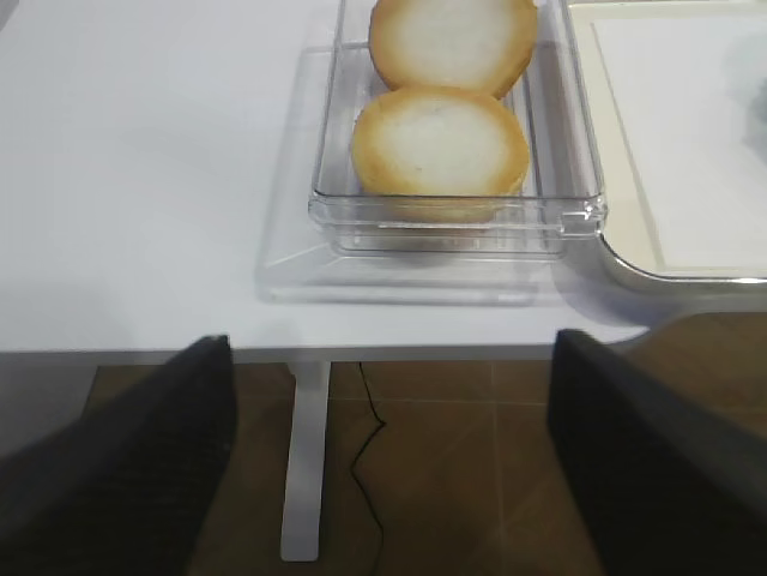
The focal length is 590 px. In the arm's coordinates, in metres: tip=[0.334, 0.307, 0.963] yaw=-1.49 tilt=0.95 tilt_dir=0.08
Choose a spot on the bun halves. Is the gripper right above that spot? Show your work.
Bun halves: at (440, 137)
Going straight down, the gripper lands at: (385, 519)
Gap right in the image ≈ 0.030 m
Gap up in the image ≈ 0.180 m
Image right, in the arm's axes = (cos(yaw), sin(yaw)) = (cos(-1.49), sin(-1.49)) = (0.081, -0.997)
Image up, in the arm's axes = (-sin(yaw), cos(yaw)) = (0.997, 0.081)
Move = gap right * image right + gap up * image up = 0.030 * (0.081, -0.997) + 0.180 * (0.997, 0.081) = (0.182, -0.015) m
Target = tip + move = (0.334, 0.307) + (0.182, -0.015) = (0.516, 0.292) m
Distance to move = sqrt(0.182^2 + (-0.015)^2) = 0.183 m
Lined up (within 0.02 m)? 0.183 >= 0.02, so no
